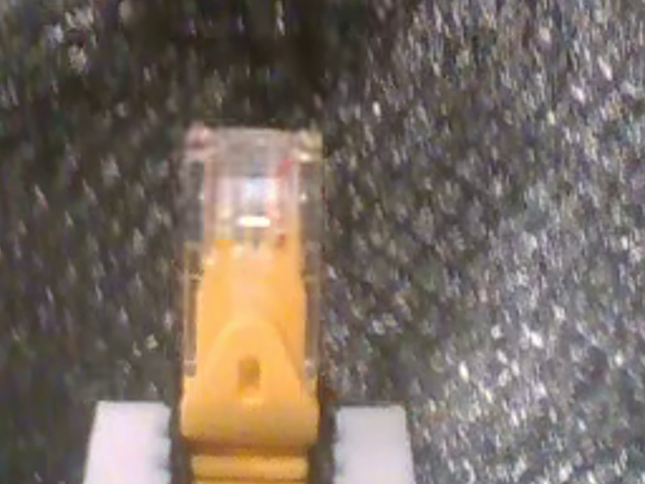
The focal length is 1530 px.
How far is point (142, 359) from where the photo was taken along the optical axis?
38.9 cm

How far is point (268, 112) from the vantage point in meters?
0.384

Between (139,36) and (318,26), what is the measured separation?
0.045m

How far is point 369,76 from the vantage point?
1.256 ft

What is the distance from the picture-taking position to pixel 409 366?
1.273ft

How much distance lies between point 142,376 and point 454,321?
3.13 inches

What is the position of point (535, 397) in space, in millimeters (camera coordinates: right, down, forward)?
(53, 38, 388)

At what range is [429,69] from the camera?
38.2 cm

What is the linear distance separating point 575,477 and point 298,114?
11.3 centimetres

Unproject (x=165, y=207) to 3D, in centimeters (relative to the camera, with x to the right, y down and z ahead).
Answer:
(-4.0, -0.8, 38.6)

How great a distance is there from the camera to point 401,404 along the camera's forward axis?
389 millimetres

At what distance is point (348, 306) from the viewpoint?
38.7 cm

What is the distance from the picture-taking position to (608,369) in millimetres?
387

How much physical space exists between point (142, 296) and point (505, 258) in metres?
0.091

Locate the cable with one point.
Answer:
(253, 374)
